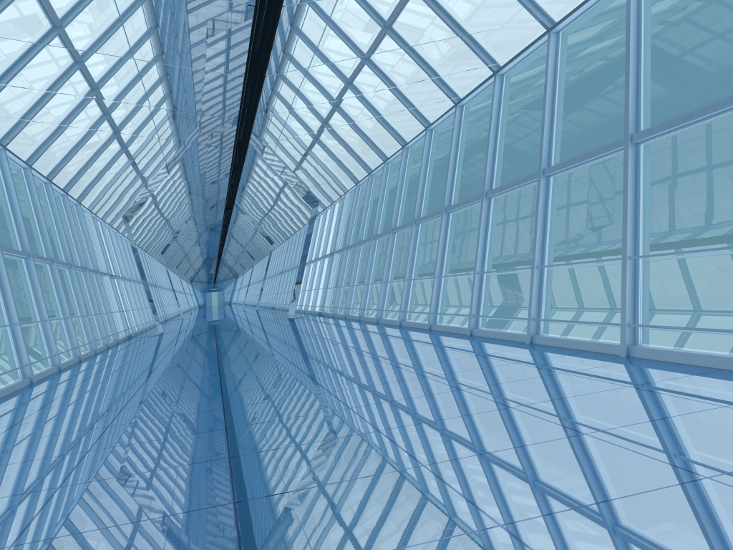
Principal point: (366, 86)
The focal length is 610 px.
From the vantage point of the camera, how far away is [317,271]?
77.3 feet

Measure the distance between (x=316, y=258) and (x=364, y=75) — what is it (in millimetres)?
16425

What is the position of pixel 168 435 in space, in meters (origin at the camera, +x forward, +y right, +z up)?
(4.78, -1.56, -2.76)

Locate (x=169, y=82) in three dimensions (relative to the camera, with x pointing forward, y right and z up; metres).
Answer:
(7.97, -2.59, 0.04)

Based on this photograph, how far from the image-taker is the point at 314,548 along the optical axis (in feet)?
7.92

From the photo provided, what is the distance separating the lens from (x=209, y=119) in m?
9.48

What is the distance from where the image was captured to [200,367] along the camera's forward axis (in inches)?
375

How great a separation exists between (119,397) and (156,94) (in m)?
3.80

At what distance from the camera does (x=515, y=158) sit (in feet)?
124

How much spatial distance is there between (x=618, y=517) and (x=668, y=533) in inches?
8.8

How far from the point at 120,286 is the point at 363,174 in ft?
32.3

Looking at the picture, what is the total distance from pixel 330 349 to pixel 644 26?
1834 inches

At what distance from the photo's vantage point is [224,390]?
6.81m

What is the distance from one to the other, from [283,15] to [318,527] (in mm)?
4298

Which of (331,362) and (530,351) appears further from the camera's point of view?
(331,362)

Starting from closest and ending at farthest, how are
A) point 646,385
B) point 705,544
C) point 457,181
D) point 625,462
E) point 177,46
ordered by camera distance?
point 705,544 < point 625,462 < point 646,385 < point 177,46 < point 457,181

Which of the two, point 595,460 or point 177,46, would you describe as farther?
point 177,46

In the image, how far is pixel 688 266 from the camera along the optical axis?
138ft

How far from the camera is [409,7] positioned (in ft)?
22.3

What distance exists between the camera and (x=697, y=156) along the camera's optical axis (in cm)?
4581

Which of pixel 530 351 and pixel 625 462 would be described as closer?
pixel 625 462

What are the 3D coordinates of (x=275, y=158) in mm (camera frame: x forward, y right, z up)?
(12965, -1952, -1552)

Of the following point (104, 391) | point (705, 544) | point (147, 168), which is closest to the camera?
point (705, 544)
